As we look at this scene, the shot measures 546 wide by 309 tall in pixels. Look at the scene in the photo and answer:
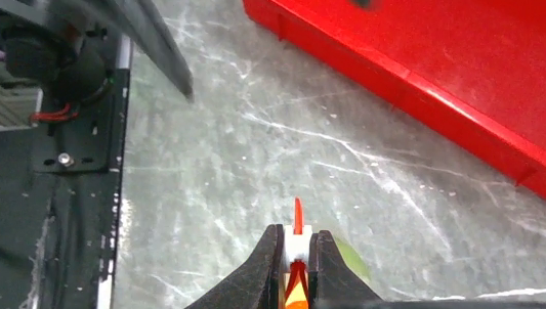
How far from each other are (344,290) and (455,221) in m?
0.366

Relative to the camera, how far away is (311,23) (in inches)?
16.37

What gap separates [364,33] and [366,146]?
0.138 meters

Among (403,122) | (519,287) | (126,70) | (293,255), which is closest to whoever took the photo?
(293,255)

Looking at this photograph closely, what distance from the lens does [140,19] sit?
0.402 ft

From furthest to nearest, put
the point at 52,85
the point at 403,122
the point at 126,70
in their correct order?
the point at 126,70
the point at 403,122
the point at 52,85

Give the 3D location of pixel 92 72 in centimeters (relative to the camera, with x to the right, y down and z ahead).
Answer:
(-17.0, -7.7, 44.8)

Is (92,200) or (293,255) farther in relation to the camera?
(92,200)

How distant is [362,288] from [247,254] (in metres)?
0.333

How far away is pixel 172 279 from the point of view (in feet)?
1.332

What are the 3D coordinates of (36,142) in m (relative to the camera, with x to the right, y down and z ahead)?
(-0.227, -0.010, 0.454)

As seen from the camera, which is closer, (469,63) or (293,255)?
(293,255)

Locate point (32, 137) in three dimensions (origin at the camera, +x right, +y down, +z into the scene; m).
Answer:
(-0.234, -0.016, 0.462)

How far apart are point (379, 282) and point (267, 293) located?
33.2 cm

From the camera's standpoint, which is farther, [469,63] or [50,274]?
[469,63]

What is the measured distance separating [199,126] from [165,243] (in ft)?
0.401

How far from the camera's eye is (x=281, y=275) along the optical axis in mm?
106

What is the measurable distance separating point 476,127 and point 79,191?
371mm

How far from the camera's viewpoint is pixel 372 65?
1.323ft

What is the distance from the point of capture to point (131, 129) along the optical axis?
467mm

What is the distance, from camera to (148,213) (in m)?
0.432

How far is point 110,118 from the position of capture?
0.463 meters

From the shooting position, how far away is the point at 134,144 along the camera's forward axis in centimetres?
46.0
